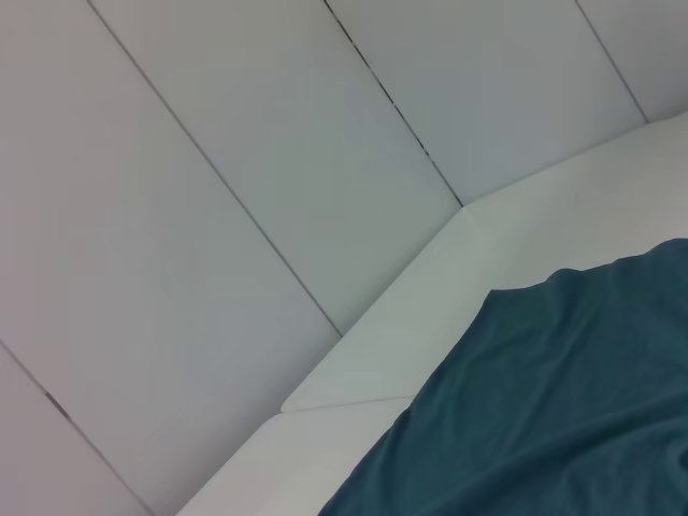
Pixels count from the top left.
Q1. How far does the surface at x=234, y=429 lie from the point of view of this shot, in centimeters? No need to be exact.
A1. 101 cm.

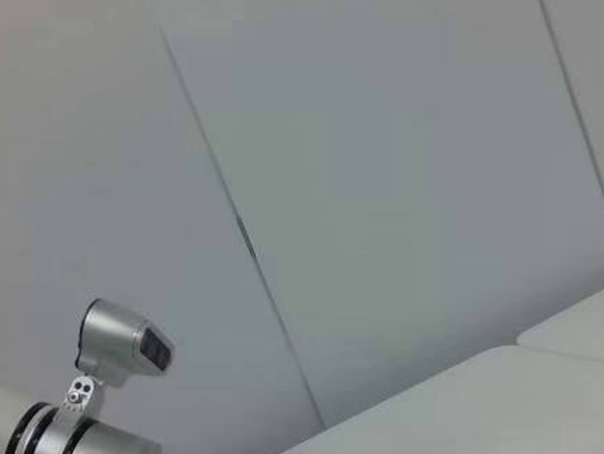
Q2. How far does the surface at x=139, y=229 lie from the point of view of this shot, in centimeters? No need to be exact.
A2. 88 cm.

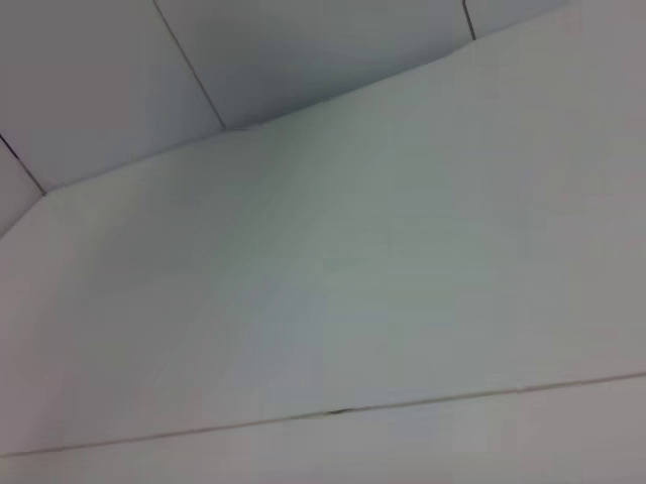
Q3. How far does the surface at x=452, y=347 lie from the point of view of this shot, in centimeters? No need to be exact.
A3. 38 cm.

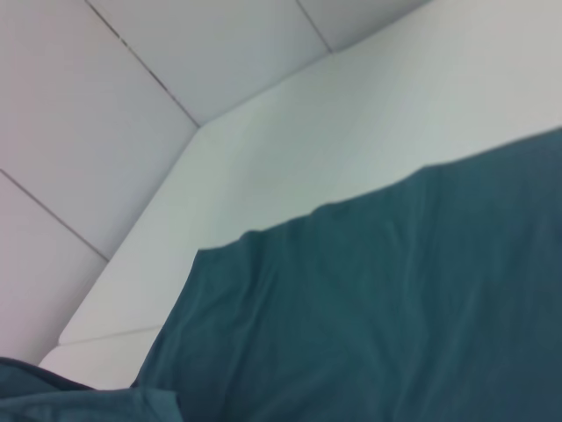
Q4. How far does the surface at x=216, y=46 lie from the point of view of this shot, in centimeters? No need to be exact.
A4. 107 cm.

